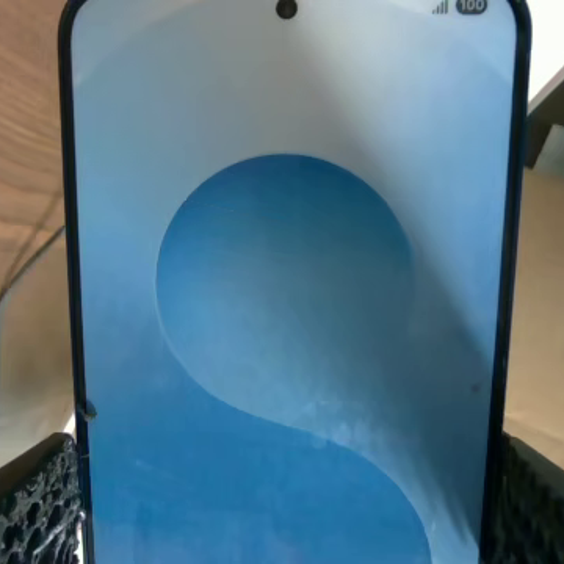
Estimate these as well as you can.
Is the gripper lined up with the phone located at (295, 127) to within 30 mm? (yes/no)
no
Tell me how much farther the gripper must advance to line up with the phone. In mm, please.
About 14 mm along the axis.
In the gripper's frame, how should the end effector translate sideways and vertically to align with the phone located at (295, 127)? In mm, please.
Go 2 mm to the right and 59 mm up.
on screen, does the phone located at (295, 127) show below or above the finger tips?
The phone located at (295, 127) appears above the finger tips in the image.
